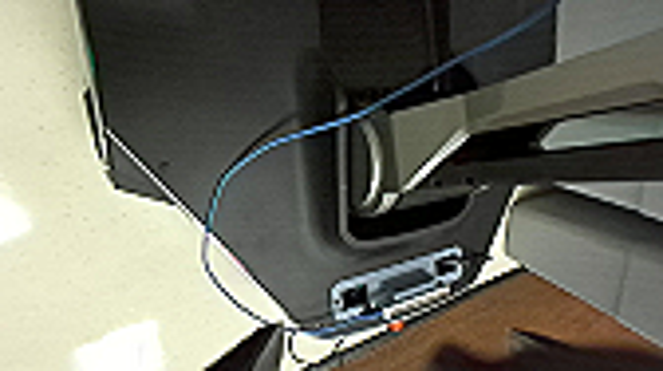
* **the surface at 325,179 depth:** 416 millimeters
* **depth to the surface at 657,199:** 773 millimeters
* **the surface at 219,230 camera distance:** 384 millimeters
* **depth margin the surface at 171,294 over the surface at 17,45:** 204 millimeters
